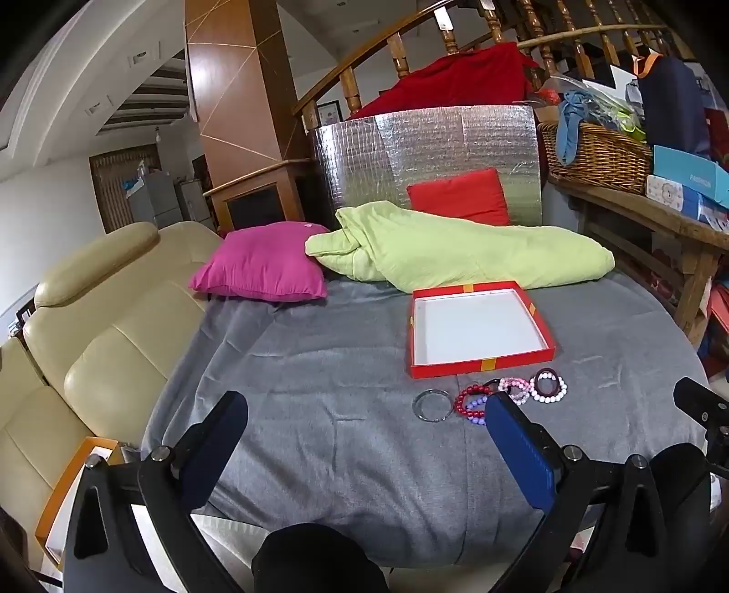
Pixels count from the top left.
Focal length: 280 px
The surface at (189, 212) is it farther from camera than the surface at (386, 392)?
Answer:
yes
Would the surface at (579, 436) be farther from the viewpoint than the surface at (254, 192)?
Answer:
no
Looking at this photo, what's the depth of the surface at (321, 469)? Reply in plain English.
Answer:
Somewhere near 0.361 m.
